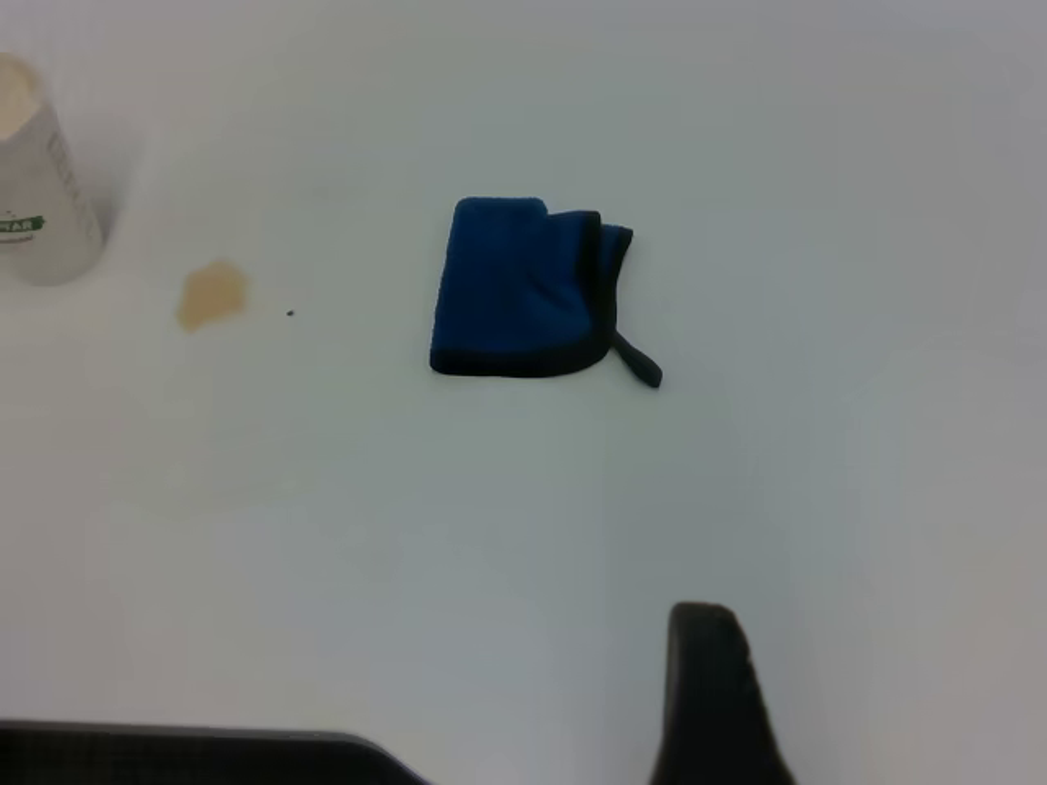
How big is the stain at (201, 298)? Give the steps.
Real size: about 4.5 cm
Edge pixels: (177, 311), (246, 277)
Size in pixels = sqrt((246 - 177)^2 + (311 - 277)^2) = 77 px
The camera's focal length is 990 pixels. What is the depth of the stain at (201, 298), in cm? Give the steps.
Distance = focal length * real size / size in pixels = 990 * 4.5 / 77 = 57.9 cm
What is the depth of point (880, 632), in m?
0.471
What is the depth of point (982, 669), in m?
0.460
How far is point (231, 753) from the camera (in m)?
0.456
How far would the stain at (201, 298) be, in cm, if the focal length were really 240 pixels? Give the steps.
Distance = focal length * real size / size in pixels = 240 * 4.5 / 77 = 14.0 cm
